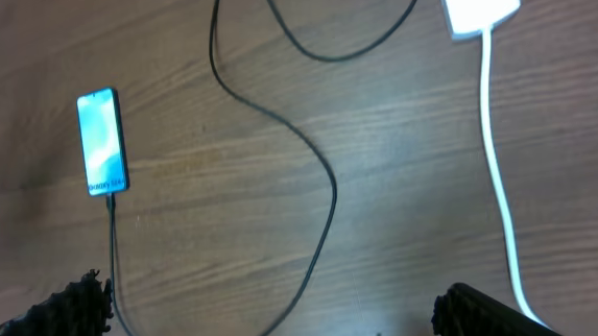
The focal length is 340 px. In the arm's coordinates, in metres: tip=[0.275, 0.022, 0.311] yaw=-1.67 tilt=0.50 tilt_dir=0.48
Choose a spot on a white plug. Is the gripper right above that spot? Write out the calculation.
White plug: pixel (478, 7)
Going straight down, the gripper lands at: (361, 201)
Error right in the image ≈ 0.117 m
Error up in the image ≈ 0.204 m
Image right, in the arm's axes = (cos(yaw), sin(yaw)) = (cos(-1.67), sin(-1.67)) = (-0.099, -0.995)
Image up, in the arm's axes = (-sin(yaw), cos(yaw)) = (0.995, -0.099)
Move = error right × image right + error up × image up = 0.117 × (-0.099, -0.995) + 0.204 × (0.995, -0.099) = (0.191, -0.137) m
Target = tip + move = (0.275, 0.022) + (0.191, -0.137) = (0.466, -0.115) m
Distance to move = √(0.191² + (-0.137)²) = 0.235 m
Lined up (within 0.02 m)? 0.235 ≥ 0.02, so no
